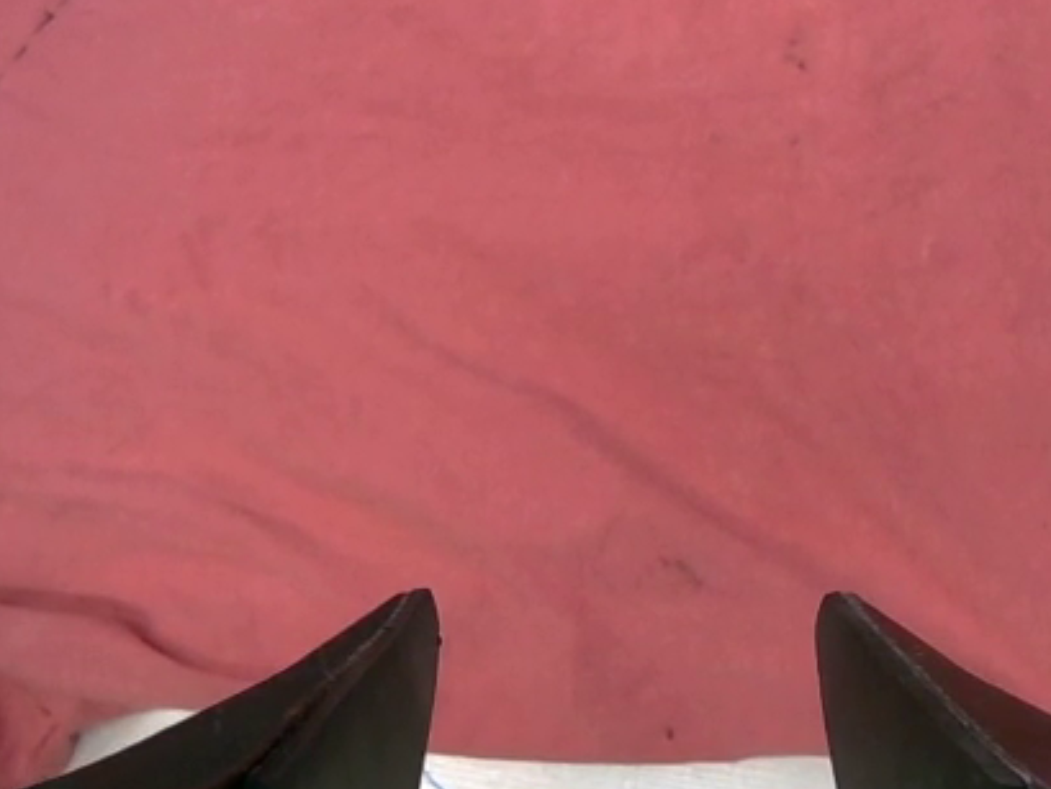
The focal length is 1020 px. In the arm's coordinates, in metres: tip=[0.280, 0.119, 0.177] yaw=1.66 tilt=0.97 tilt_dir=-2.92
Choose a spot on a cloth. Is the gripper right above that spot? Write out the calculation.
Cloth: at (628, 258)
Going straight down, the gripper lands at: (737, 595)
Error right in the image ≈ -0.032 m
Error up in the image ≈ 0.104 m
Image right, in the arm's axes = (cos(yaw), sin(yaw)) = (cos(1.66), sin(1.66)) = (-0.089, 0.996)
Image up, in the arm's axes = (-sin(yaw), cos(yaw)) = (-0.996, -0.089)
Move = error right * image right + error up * image up = -0.032 * (-0.089, 0.996) + 0.104 * (-0.996, -0.089) = (-0.101, -0.041) m
Target = tip + move = (0.280, 0.119) + (-0.101, -0.041) = (0.179, 0.078) m
Length of the move = sqrt((-0.101)^2 + (-0.041)^2) = 0.109 m
Lined up (within 0.02 m)? 0.109 >= 0.02, so no
